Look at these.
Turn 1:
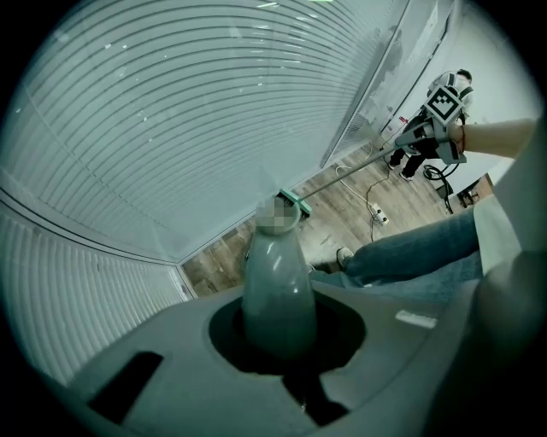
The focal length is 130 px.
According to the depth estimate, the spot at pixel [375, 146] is 1454 millimetres from the camera.
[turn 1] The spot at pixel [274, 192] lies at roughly 844 millimetres from the camera.
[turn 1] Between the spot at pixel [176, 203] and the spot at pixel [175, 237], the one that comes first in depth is the spot at pixel [176, 203].
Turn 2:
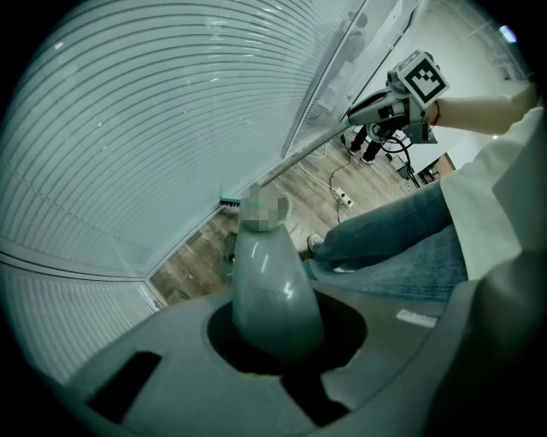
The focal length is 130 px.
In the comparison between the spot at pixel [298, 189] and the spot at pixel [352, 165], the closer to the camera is the spot at pixel [298, 189].
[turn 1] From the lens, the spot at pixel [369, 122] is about 912 millimetres away.
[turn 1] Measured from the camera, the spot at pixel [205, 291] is 601 millimetres away.
